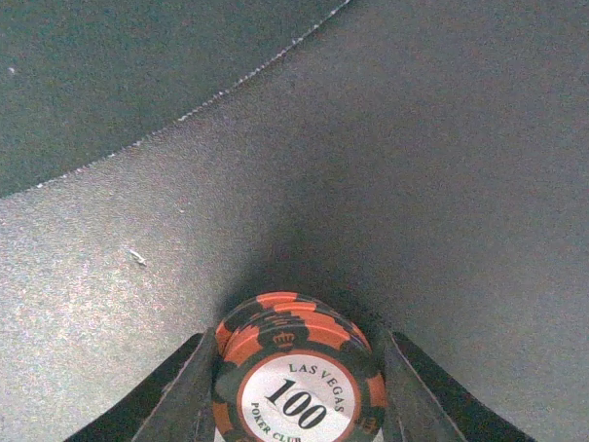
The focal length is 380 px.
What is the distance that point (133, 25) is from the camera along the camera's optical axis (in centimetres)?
8.4

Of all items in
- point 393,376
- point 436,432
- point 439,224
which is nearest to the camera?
point 436,432

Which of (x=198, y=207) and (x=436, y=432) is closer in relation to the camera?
(x=436, y=432)

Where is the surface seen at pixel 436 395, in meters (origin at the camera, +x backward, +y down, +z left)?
(-0.061, 0.028, -0.023)

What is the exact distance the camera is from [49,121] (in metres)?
0.088

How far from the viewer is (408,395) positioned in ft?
0.222

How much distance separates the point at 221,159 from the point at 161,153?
0.015 metres

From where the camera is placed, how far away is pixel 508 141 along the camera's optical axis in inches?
3.61

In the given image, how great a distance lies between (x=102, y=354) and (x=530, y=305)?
116 millimetres

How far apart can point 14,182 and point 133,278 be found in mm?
37

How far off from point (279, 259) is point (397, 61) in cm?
5.5

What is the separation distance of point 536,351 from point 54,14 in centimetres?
14.7

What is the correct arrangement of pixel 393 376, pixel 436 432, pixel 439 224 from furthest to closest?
pixel 439 224
pixel 393 376
pixel 436 432

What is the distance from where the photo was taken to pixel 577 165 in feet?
0.306

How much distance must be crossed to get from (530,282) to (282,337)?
0.067 m

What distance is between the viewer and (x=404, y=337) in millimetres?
86

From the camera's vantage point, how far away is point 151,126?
0.088m

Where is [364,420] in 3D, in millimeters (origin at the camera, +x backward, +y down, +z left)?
(-85, 45, -16)

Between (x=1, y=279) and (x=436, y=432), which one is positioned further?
(x=1, y=279)

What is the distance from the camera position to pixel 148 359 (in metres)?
0.103

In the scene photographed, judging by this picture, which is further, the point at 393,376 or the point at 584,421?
the point at 584,421

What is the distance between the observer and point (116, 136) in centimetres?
8.9

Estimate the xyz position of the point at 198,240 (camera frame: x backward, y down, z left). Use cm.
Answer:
(-9.6, 0.5, 2.4)
